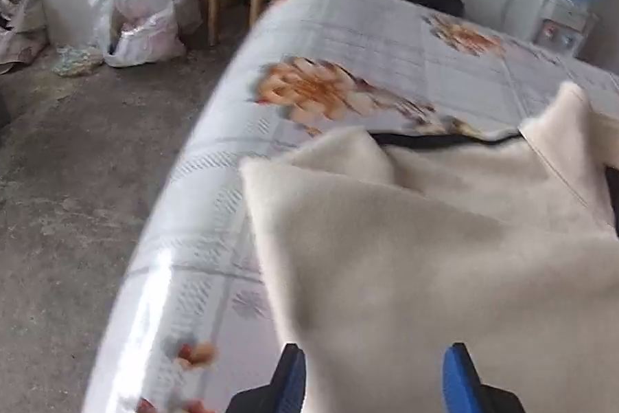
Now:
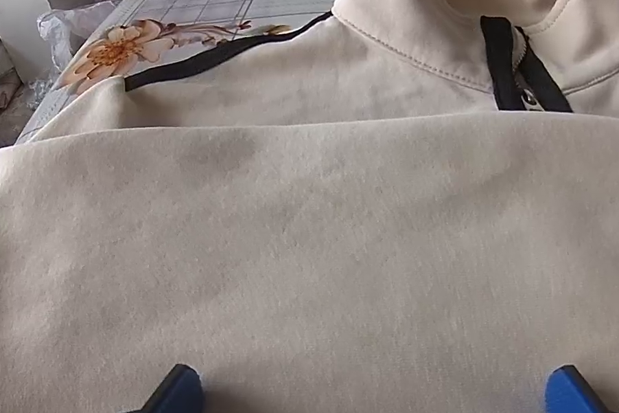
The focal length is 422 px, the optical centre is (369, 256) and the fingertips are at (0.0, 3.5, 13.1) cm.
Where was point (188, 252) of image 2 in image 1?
[475, 299]
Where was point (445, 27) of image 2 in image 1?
[594, 174]
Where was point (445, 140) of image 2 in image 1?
[605, 253]
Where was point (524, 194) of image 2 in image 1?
out of view
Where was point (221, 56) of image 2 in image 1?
[441, 142]
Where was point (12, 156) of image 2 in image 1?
[297, 179]
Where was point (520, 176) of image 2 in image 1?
out of view
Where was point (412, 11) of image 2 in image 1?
[585, 162]
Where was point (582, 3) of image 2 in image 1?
out of view
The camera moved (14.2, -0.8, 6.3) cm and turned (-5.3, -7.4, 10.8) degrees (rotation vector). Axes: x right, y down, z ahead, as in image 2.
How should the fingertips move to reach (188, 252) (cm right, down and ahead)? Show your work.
Same point in image 1: (475, 299)
Lens distortion: small
With the camera's turn undone = (475, 299) rotated by (5.3, 7.4, -10.8) degrees = (537, 234)
Shift in x = 537 - 188 = 349 px
Pixels from centre = 537 - 369 = 168 px
Depth = (focal length · move right - pixels from centre · move ahead) / shift = (422 · 14.2 - 168 · 6.3) / 349 = (5992.4 - 1058.4) / 349 = 4934 / 349 = 14.1 cm
Right of the camera ≈ -6.5 cm
Down from the camera ≈ -0.2 cm
Offset = (right, down, depth) - fingertips = (-6.5, -0.2, 14.1) - (0.0, 3.5, 13.1) = (-6.5, -3.7, 1.0) cm
Between the fingers? no
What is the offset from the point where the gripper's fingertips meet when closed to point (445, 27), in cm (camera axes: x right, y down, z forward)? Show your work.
Same point in image 1: (594, 174)
Lens distortion: too large to triangulate
Estimated depth ≈ 17.4 cm
Right of the camera ≈ 3.5 cm
Down from the camera ≈ -10.7 cm
Offset = (right, down, depth) - fingertips = (3.5, -10.7, 17.4) - (0.0, 3.5, 13.1) = (3.5, -14.2, 4.3) cm
Between the fingers? no
